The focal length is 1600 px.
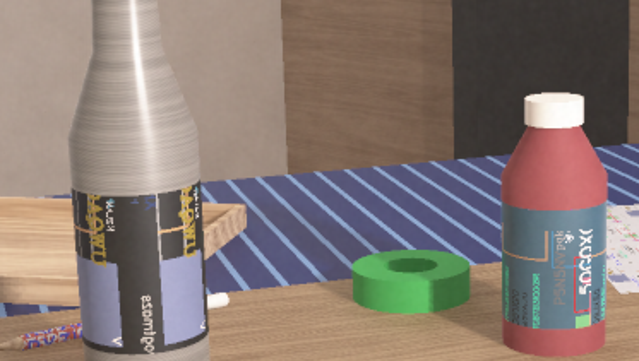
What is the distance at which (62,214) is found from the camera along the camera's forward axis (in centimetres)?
115.5

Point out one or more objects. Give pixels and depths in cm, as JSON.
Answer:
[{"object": "bottle", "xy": [554, 235], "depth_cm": 81.8}]

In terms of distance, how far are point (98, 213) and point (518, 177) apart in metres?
0.225

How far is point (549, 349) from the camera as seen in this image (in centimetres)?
83.3

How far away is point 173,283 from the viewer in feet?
2.409

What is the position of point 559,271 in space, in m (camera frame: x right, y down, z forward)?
(0.123, 0.047, 0.822)

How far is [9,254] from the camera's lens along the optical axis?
106.3cm

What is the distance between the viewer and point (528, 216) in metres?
0.821

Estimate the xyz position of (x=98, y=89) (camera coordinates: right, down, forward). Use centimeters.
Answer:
(-9.9, -4.1, 72.1)

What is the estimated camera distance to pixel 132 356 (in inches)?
29.00

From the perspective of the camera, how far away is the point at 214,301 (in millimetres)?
933

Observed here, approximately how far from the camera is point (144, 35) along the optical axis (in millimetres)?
722
